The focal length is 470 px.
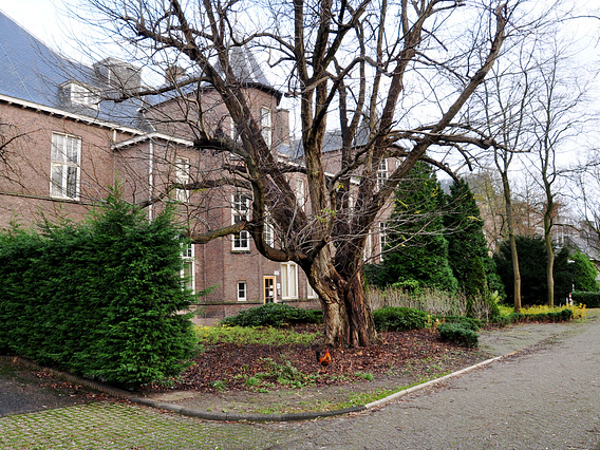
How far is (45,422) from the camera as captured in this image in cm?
601

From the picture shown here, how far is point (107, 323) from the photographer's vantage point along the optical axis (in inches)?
294

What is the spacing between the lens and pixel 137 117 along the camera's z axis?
29.1ft

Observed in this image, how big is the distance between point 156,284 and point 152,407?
6.19 feet

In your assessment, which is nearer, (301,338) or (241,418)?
(241,418)

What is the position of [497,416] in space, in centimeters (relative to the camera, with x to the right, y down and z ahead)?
(266, 259, 631)

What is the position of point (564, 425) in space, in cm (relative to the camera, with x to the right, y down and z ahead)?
(331, 251, 587)

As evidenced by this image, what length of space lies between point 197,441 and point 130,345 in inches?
96.9

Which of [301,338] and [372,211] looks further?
[301,338]

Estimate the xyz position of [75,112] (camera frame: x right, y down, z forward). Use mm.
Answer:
(-4475, -2243, 9248)

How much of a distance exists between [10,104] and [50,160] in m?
2.76

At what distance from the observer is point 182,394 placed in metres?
7.61

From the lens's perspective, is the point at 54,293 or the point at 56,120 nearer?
the point at 54,293

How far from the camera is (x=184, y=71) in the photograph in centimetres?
853

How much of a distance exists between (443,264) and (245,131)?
600 inches

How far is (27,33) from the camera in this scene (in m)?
22.4

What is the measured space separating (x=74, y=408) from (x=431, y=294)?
1554 centimetres

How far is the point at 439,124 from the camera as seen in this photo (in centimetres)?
1040

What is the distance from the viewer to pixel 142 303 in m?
7.43

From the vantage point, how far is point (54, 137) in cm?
2182

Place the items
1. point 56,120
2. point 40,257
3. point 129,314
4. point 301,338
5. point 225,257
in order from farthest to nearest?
point 225,257 → point 56,120 → point 301,338 → point 40,257 → point 129,314

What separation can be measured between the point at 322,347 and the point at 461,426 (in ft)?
17.8

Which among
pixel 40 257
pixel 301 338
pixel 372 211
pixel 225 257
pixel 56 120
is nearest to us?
pixel 40 257
